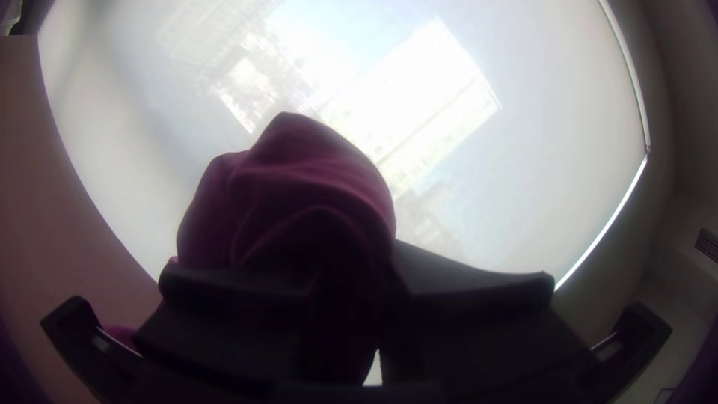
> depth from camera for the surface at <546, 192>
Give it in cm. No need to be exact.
roughly 47 centimeters
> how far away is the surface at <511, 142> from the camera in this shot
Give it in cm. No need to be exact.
roughly 44 centimeters
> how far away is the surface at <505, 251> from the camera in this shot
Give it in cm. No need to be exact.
roughly 50 centimeters
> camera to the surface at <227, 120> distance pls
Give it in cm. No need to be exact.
roughly 39 centimeters
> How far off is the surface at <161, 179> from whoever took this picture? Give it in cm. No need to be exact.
roughly 39 centimeters
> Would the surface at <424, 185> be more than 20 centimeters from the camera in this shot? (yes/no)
yes
